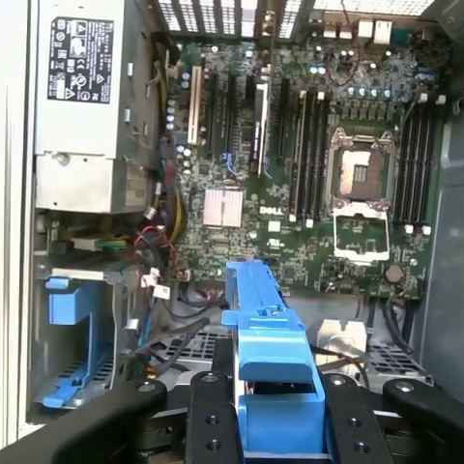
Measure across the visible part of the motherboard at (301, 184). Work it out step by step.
Real span ≈ 29.1 cm
Opposite edges: (297, 287), (309, 38)
Span in the image = √((309 − 297)² + (287 − 38)²) = 249 px
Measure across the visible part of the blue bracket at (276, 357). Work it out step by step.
Real span ≈ 2.0 cm
Opposite edges: (238, 363), (310, 352)
Span in the image = √((310 − 238)² + (363 − 352)²) = 73 px
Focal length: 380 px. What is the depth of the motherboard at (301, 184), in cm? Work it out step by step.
Depth = focal length × real span ÷ span in the image = 380 × 29.1 ÷ 249 = 44.4 cm
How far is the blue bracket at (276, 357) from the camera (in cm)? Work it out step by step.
Depth = focal length × real span ÷ span in the image = 380 × 2.0 ÷ 73 = 10.4 cm
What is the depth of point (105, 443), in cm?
9.3
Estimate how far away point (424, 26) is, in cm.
41.3
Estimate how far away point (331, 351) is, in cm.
37.7
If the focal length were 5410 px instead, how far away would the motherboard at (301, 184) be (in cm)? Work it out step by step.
Depth = focal length × real span ÷ span in the image = 5410 × 29.1 ÷ 249 = 632.3 cm
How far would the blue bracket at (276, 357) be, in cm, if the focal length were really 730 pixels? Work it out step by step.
Depth = focal length × real span ÷ span in the image = 730 × 2.0 ÷ 73 = 20.0 cm
